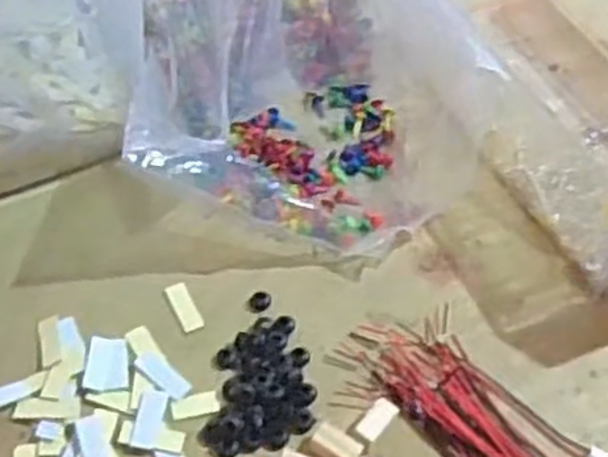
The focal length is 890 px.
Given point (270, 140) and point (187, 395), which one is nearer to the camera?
point (187, 395)

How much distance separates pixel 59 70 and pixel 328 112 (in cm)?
16.0

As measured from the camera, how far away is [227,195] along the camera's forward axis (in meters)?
0.457

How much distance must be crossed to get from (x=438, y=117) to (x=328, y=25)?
10.1 centimetres

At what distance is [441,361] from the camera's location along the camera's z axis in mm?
417

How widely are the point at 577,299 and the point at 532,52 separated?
18.7cm

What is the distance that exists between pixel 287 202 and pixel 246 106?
7.6 centimetres

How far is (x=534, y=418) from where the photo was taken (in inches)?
15.83

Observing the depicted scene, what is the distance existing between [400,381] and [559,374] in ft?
0.247

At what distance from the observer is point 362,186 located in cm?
48.5

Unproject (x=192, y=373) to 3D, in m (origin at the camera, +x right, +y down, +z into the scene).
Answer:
(-0.052, 0.066, 0.406)

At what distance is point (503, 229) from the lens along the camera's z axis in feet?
1.547

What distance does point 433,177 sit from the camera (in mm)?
491

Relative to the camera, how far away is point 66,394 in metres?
0.393

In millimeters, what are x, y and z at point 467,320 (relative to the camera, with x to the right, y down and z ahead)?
(78, 44, 434)

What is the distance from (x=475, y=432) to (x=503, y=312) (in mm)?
70

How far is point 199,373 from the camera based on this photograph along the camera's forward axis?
0.407 metres

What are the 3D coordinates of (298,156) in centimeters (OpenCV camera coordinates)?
(-0.4, -4.0, 49.2)

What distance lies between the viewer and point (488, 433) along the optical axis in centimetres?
39.4
